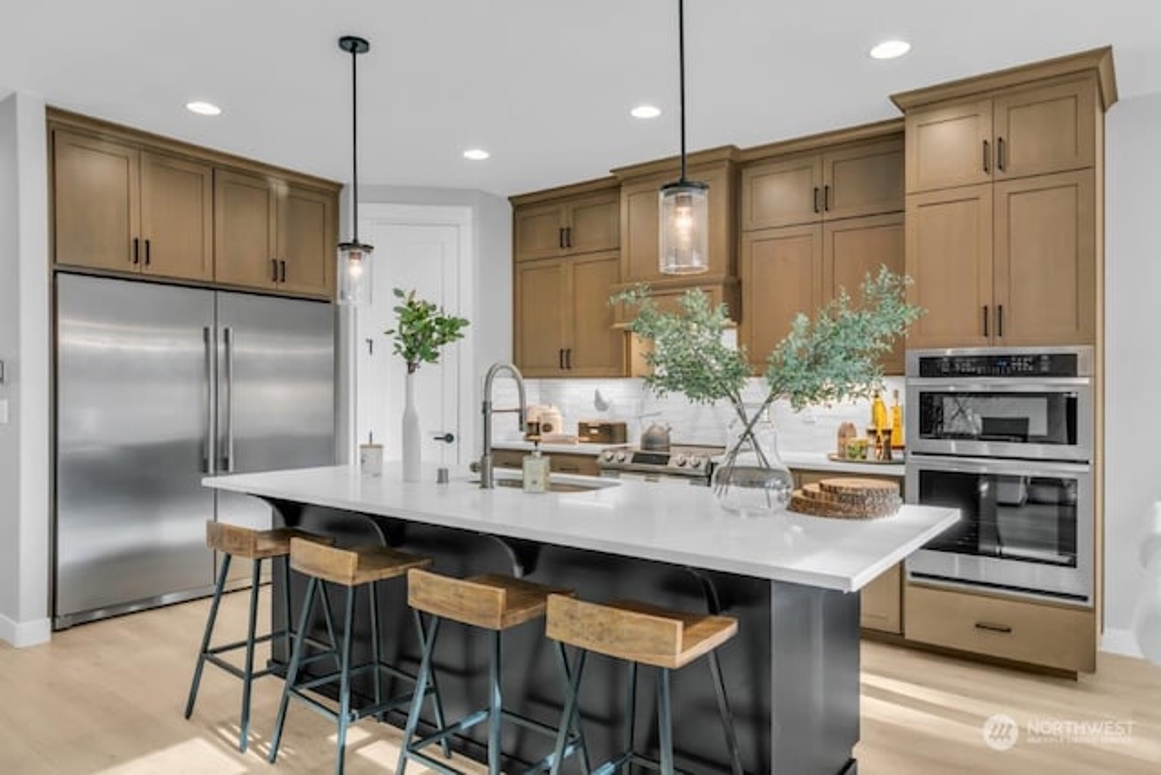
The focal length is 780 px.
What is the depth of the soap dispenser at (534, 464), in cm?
270.9
